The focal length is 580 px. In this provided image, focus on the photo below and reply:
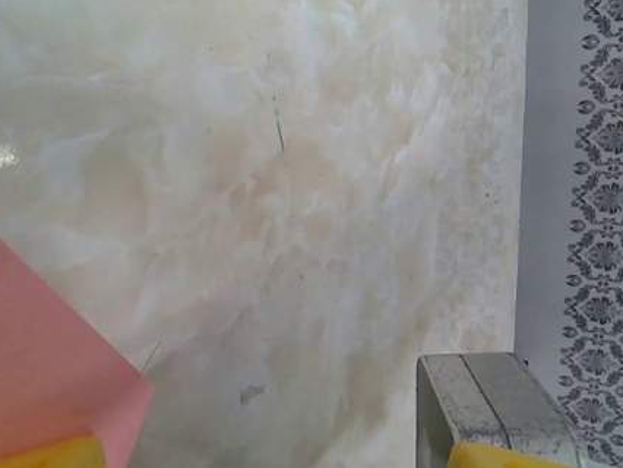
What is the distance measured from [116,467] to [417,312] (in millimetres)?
222

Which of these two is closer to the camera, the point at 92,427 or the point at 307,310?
the point at 92,427

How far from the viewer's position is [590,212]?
592 millimetres

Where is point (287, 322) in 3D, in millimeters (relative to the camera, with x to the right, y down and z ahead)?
(-9, 33, 212)

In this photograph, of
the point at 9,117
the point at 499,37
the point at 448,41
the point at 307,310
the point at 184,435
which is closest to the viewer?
the point at 9,117

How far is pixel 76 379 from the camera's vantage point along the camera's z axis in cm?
12.9

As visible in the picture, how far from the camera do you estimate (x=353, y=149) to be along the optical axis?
0.246 m

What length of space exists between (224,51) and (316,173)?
66 mm

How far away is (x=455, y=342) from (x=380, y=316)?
0.143 m

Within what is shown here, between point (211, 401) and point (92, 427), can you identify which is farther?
point (211, 401)

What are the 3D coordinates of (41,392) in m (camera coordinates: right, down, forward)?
(-0.058, 0.034, 0.120)

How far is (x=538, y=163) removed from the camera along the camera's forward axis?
595mm

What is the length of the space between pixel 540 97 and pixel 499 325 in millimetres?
229

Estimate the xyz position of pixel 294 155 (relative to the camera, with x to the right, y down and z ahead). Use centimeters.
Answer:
(-0.6, -2.8, 20.7)

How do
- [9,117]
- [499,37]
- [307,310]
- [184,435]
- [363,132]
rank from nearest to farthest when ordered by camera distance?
[9,117] → [184,435] → [307,310] → [363,132] → [499,37]

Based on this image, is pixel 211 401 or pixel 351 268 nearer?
pixel 211 401

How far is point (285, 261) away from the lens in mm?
207

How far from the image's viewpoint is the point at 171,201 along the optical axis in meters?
0.155

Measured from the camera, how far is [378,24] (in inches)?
10.17

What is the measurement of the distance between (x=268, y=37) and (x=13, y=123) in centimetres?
9.7

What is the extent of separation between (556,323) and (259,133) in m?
0.542

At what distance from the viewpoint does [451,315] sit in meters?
0.391

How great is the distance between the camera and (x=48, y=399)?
121mm
